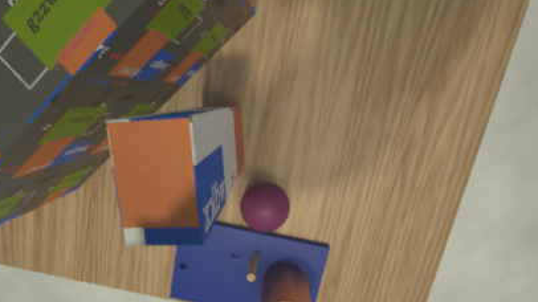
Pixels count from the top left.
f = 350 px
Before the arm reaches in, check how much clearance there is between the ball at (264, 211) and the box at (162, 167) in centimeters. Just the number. 1.4
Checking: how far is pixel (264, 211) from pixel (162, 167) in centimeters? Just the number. 13.7
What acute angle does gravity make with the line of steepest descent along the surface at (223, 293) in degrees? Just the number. 90
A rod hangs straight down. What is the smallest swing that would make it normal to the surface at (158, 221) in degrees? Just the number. 0
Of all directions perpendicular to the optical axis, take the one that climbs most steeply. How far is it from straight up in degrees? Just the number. 81
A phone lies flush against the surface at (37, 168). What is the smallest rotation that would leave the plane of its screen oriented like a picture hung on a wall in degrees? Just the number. 0
